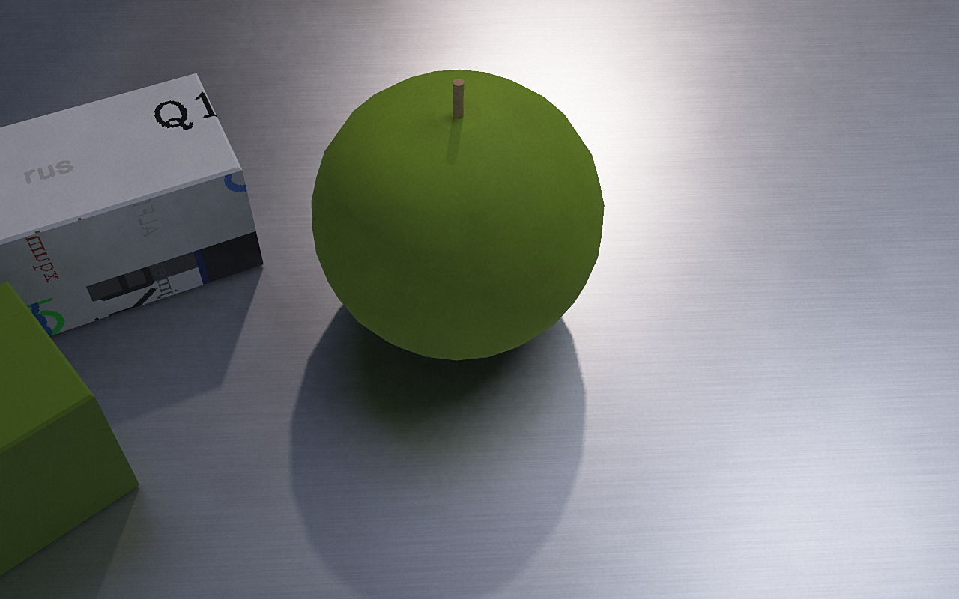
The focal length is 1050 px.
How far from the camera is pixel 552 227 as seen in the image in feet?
0.802

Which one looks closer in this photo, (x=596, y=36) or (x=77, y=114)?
(x=77, y=114)

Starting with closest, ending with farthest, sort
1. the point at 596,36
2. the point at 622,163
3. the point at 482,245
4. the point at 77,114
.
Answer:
1. the point at 482,245
2. the point at 77,114
3. the point at 622,163
4. the point at 596,36

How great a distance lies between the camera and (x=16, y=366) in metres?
0.234

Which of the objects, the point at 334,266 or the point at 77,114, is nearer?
the point at 334,266

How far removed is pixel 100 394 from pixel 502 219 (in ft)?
0.401

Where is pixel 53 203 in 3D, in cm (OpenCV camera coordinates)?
(-10.8, -2.4, 26.7)

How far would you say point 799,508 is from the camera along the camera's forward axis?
10.36 inches

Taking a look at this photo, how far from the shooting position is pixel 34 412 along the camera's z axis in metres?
0.227

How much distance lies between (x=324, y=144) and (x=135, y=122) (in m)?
0.069

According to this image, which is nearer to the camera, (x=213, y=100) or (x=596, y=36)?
(x=213, y=100)

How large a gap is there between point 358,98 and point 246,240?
80mm

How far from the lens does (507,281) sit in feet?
0.798

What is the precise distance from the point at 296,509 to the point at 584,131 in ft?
0.520

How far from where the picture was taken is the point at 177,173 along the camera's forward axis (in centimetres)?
27.4

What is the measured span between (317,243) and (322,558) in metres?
0.077

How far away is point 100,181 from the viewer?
0.892 ft

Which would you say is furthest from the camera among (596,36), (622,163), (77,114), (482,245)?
(596,36)

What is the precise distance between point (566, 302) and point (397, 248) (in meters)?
0.047

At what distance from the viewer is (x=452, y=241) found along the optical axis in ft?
0.781

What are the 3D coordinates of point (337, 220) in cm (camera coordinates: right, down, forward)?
(-3.4, -1.9, 25.0)

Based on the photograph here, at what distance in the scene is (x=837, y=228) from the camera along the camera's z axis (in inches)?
12.64

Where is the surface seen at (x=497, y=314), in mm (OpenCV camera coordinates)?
(4, 3, 248)
